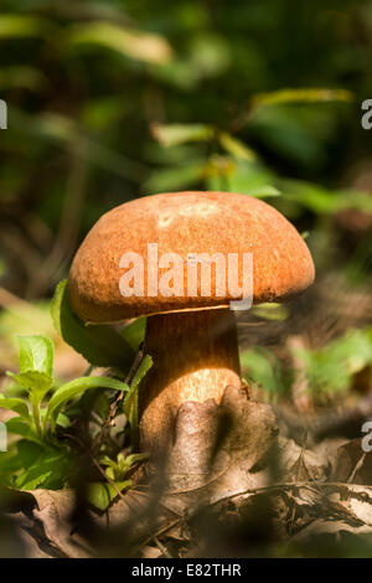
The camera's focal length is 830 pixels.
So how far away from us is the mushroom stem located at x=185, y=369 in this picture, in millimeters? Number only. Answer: 352
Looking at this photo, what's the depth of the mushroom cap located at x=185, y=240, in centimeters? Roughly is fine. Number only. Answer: 32
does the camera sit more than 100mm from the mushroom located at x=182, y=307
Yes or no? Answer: Yes
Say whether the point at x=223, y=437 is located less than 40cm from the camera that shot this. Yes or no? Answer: Yes
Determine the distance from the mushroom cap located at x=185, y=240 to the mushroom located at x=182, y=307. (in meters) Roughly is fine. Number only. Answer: 0.03
